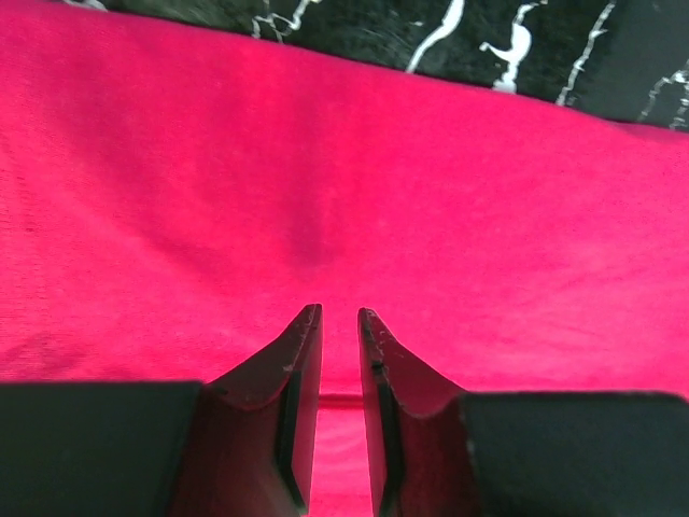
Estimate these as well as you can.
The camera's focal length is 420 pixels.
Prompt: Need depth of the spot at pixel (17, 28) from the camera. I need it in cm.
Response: It's roughly 11.2 cm from the lens.

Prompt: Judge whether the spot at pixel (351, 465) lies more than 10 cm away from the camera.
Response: Yes

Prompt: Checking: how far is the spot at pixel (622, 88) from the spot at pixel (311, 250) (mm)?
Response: It comes to 127 mm.

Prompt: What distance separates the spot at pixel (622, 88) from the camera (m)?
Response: 0.149 m from the camera.

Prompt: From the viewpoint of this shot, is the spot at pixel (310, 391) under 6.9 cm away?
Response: No

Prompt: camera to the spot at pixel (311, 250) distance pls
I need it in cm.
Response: 15.8 cm, roughly.

